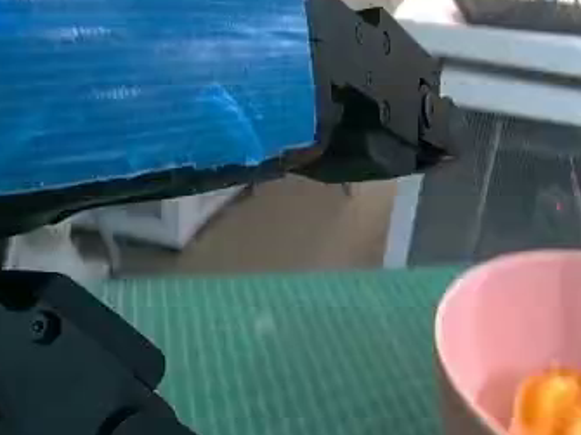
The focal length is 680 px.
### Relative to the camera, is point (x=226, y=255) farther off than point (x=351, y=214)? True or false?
False.

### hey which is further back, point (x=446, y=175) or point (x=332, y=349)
Point (x=446, y=175).

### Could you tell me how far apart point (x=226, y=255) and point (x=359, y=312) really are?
Approx. 1.387 metres.

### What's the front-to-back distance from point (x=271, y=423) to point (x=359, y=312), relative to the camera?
Approx. 0.103 metres.

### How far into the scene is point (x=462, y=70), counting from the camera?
Approx. 1.198 metres.

